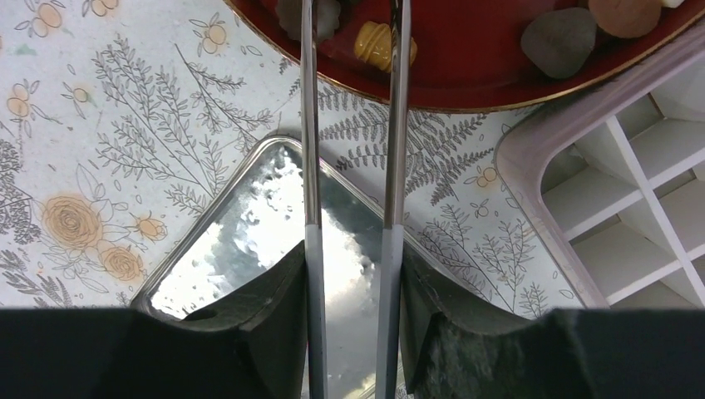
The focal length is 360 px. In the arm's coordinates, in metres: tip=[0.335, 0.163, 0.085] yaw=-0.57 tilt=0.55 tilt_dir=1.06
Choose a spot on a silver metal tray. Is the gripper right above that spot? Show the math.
Silver metal tray: pixel (248, 229)
Spot straight below the gripper: (360, 192)
Gap right in the image ≈ -0.073 m
Gap up in the image ≈ -0.024 m
Image right, in the arm's axes = (cos(yaw), sin(yaw)) = (cos(-0.57), sin(-0.57)) = (0.842, -0.540)
Image up, in the arm's axes = (-sin(yaw), cos(yaw)) = (0.540, 0.842)
Move = gap right × image right + gap up × image up = -0.073 × (0.842, -0.540) + (-0.024) × (0.540, 0.842) = (-0.074, 0.019) m
Target = tip + move = (0.335, 0.163) + (-0.074, 0.019) = (0.261, 0.182) m
Distance to move = √((-0.074)² + 0.019²) = 0.076 m
Lined up (within 0.02 m)? 0.076 ≥ 0.02, so no
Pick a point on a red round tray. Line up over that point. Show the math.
Red round tray: pixel (475, 75)
Spot straight below the gripper: (360, 192)
Gap right in the image ≈ 0.063 m
Gap up in the image ≈ 0.068 m
Image right, in the arm's axes = (cos(yaw), sin(yaw)) = (cos(-0.57), sin(-0.57)) = (0.842, -0.540)
Image up, in the arm's axes = (-sin(yaw), cos(yaw)) = (0.540, 0.842)
Move = gap right × image right + gap up × image up = 0.063 × (0.842, -0.540) + 0.068 × (0.540, 0.842) = (0.090, 0.023) m
Target = tip + move = (0.335, 0.163) + (0.090, 0.023) = (0.425, 0.186) m
Distance to move = √(0.090² + 0.023²) = 0.093 m
Already lined up (within 0.02 m)? 0.093 ≥ 0.02, so no
